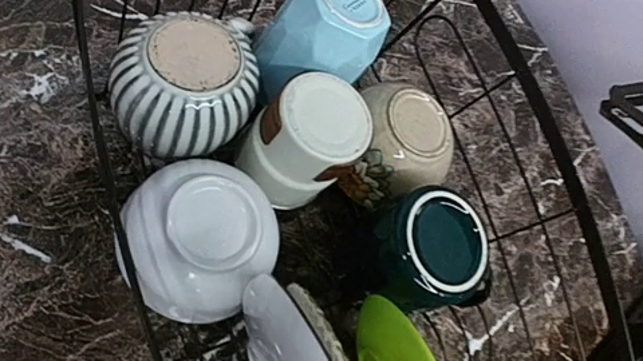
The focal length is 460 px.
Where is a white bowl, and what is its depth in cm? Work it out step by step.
Location: (200, 238)
Opposite edges: (183, 160), (225, 318)
Apparent span = √((225 − 183)² + (318 − 160)²) = 163 px
Real span ≈ 10.1 cm
Distance = focal length × real span ÷ apparent span = 460 × 10.1 ÷ 163 = 28.5 cm
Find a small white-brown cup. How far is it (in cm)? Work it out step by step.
Location: (304, 135)
Opposite edges: (272, 102), (333, 168)
Apparent span = √((333 − 272)² + (168 − 102)²) = 90 px
Real span ≈ 5.5 cm
Distance = focal length × real span ÷ apparent span = 460 × 5.5 ÷ 90 = 28.1 cm
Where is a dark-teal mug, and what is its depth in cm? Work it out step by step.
Location: (429, 249)
Opposite edges: (419, 188), (434, 308)
Apparent span = √((434 − 419)² + (308 − 188)²) = 121 px
Real span ≈ 7.9 cm
Distance = focal length × real span ÷ apparent span = 460 × 7.9 ÷ 121 = 30.0 cm
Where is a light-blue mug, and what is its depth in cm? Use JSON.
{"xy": [320, 28], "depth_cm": 28.0}
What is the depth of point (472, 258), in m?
0.294
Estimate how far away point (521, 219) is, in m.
0.483
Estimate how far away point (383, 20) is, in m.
0.293
